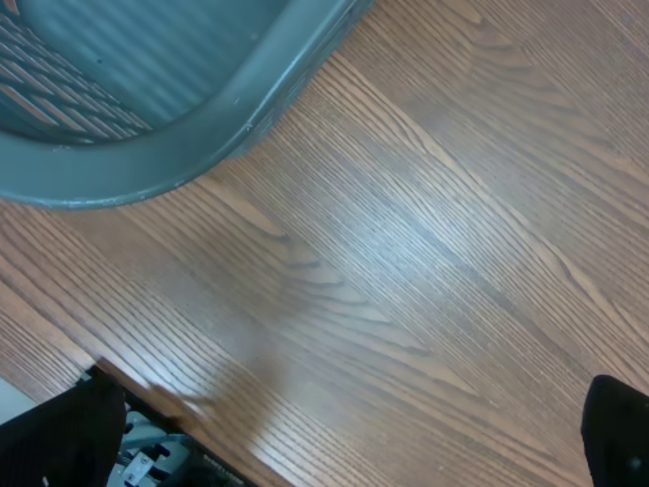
**Let me know the depth of the spot at column 304, row 365.
[a] 21.4 centimetres
[b] 42.4 centimetres**
[b]

**Can you measure the spot at column 360, row 92 to the spot at column 180, row 203?
[a] 60.3 centimetres
[b] 19.7 centimetres
[c] 105.6 centimetres
[d] 34.5 centimetres**
[b]

**How far does the camera sit from the spot at column 360, row 92?
[a] 19.2 centimetres
[b] 41.4 centimetres**
[b]

